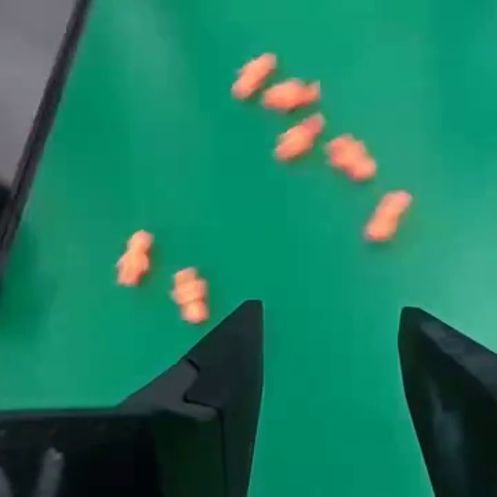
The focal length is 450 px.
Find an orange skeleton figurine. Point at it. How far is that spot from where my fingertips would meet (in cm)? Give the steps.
Where the fingertips would meet: at (333, 326), depth ~ 10.9 cm
Orange skeleton figurine: at (257, 68), depth ~ 33.8 cm
Forward = object depth - fingertip depth = 33.8 - 10.9 = 22.9 cm
Right of the fingertips ~ -3.5 cm
Down from the fingertips ~ -15.6 cm
Distance = sqrt(forward**2 + right**2 + down**2) = sqrt(22.9**2 + (-3.5)**2 + (-15.6)**2) = 27.9 cm
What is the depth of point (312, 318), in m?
0.285
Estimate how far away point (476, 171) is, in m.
0.305
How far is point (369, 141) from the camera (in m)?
0.317
